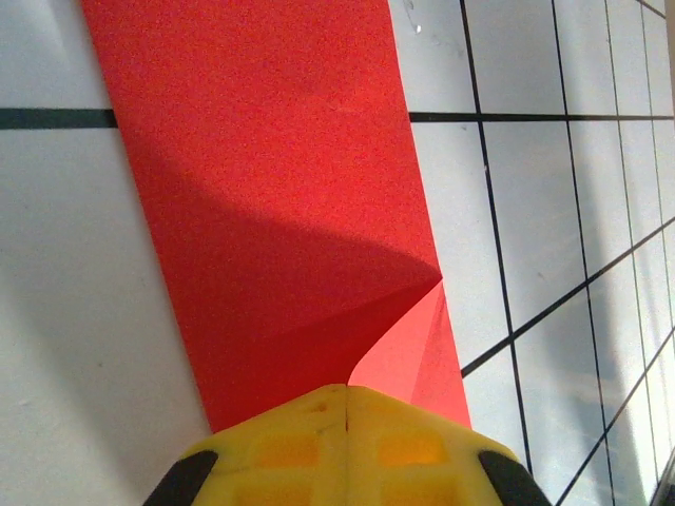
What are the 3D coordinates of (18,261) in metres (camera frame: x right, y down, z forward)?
(-0.058, 0.001, 0.075)

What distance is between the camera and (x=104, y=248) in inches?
3.33

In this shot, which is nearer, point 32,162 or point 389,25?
point 32,162

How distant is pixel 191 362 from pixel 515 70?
20.0cm

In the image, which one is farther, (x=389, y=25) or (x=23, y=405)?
(x=389, y=25)

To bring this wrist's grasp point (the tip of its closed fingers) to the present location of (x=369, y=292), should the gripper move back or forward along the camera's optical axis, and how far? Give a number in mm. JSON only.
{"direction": "forward", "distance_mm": 40}

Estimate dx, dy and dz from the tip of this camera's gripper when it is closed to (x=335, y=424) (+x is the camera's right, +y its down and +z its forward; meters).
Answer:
(-0.001, -0.005, -0.021)

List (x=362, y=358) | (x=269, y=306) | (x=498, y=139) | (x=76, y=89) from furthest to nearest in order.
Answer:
(x=498, y=139) → (x=362, y=358) → (x=269, y=306) → (x=76, y=89)

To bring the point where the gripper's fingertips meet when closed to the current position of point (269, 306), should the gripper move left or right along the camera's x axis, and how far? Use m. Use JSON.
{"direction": "left", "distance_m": 0.019}

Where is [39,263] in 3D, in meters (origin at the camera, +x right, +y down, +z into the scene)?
(-0.055, 0.001, 0.077)

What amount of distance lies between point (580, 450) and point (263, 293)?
232mm

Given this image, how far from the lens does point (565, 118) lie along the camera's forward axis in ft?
0.794

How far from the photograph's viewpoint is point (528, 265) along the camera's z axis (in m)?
0.205

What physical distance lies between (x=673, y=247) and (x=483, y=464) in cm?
47.1

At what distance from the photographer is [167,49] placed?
0.307 feet

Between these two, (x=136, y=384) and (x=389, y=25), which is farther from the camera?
(x=389, y=25)

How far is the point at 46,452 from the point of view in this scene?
0.077 m

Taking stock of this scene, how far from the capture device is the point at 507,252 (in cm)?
19.2

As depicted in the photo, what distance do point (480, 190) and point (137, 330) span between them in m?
0.144

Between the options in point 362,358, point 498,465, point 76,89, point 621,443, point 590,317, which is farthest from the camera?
point 621,443

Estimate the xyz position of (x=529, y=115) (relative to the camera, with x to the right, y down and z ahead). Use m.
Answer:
(0.100, -0.072, 0.212)

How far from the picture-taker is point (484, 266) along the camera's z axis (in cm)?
17.8

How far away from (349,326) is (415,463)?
5.7 cm

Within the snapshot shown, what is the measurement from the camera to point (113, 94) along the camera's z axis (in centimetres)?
8.6

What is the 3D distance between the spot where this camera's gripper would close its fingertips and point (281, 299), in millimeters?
33

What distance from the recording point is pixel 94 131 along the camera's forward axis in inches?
3.31

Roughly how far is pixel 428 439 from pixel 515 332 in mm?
140
